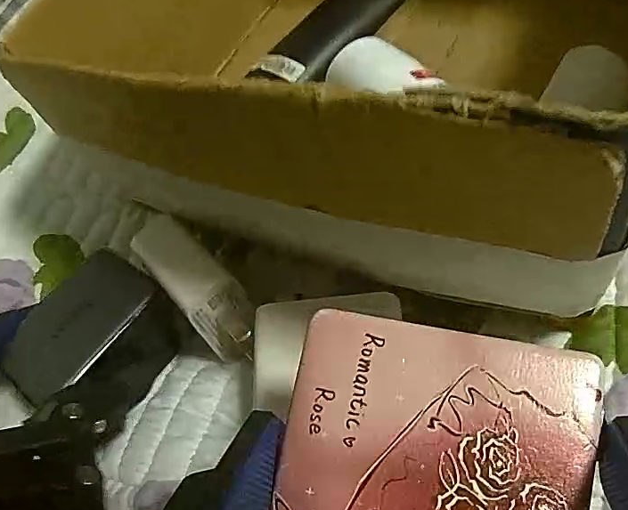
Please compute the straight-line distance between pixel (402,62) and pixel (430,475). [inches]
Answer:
The distance is about 6.2 inches.
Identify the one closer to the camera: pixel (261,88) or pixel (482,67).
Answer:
The closer one is pixel (261,88).
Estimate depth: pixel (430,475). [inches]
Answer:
It's roughly 4.0 inches from the lens.
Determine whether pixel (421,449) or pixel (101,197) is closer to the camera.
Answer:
Pixel (421,449), it seems.
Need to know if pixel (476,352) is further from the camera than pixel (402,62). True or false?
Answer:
false
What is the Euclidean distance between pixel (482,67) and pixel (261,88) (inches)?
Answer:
Looks like 6.1 inches.
